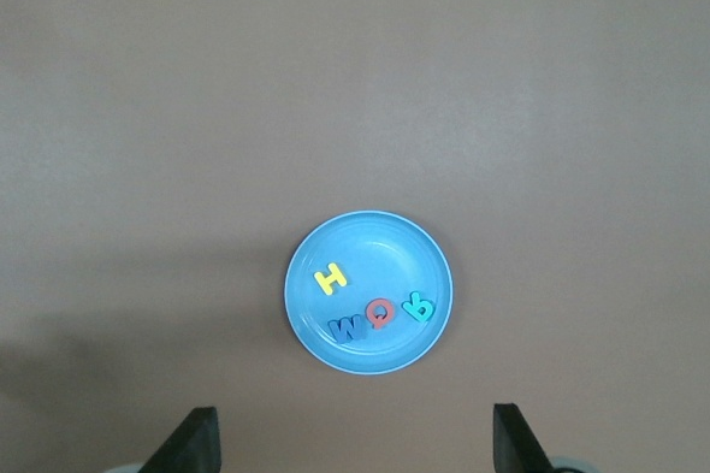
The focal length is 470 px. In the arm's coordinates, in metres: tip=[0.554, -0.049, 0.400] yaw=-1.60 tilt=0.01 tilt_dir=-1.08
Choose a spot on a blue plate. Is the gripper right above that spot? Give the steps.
Blue plate: at (385, 246)
Where the gripper would land: (373, 254)
Offset right in the image ≈ 0.015 m
Offset up in the image ≈ 0.009 m
Image right, in the arm's axes = (cos(yaw), sin(yaw)) = (cos(-1.60), sin(-1.60)) = (-0.029, -1.000)
Image up, in the arm's axes = (-sin(yaw), cos(yaw)) = (1.000, -0.029)
Move = offset right × image right + offset up × image up = 0.015 × (-0.029, -1.000) + 0.009 × (1.000, -0.029) = (0.009, -0.015) m
New position = tip + move = (0.554, -0.049) + (0.009, -0.015) = (0.563, -0.064) m
Distance to move = √(0.009² + (-0.015)²) = 0.017 m
Lined up (within 0.02 m)? 0.017 < 0.02, so yes
